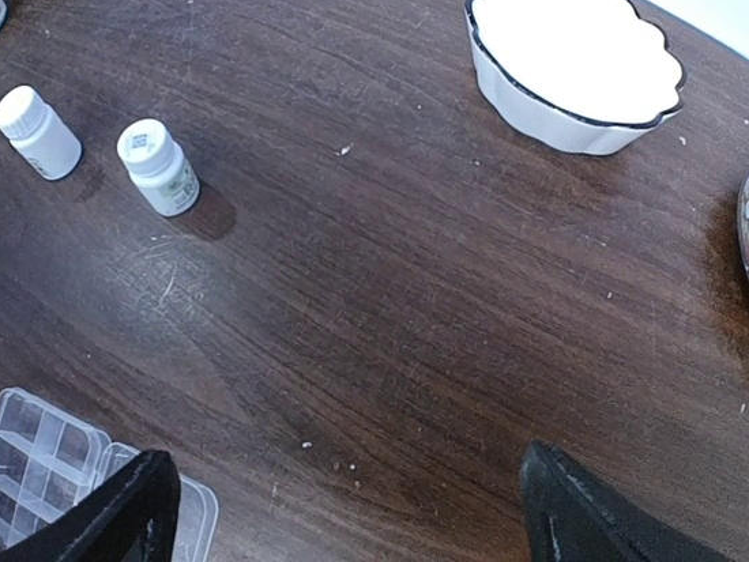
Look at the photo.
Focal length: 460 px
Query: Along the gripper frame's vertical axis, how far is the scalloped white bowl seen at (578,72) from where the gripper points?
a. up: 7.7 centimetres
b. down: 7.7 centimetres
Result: a
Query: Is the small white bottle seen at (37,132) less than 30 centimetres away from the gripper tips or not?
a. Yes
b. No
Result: a
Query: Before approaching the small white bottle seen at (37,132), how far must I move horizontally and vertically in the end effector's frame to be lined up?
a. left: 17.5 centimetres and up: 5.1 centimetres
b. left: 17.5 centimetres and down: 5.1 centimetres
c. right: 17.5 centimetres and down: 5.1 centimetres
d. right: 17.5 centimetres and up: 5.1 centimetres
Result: a
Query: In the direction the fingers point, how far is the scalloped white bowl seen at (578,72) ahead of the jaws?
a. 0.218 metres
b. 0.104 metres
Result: a
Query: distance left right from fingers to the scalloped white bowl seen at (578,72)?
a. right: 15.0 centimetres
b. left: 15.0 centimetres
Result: a
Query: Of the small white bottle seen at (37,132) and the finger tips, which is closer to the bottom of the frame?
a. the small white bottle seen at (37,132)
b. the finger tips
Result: b
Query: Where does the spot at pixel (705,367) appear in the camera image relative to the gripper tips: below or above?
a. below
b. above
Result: b
